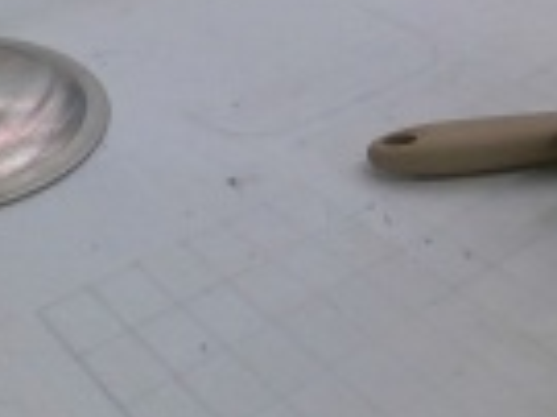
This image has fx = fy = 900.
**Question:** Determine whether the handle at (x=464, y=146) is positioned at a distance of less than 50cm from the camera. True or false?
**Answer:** True.

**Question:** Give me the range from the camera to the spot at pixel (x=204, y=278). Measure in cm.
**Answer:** Approximately 30.7cm.

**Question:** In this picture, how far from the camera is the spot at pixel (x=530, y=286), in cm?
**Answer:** Approximately 32.1cm.

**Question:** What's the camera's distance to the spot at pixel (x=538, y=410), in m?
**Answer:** Approximately 0.277m.

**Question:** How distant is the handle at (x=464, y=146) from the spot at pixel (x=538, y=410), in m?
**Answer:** Approximately 0.117m.

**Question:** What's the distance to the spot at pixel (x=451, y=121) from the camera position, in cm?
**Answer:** Approximately 40.4cm.

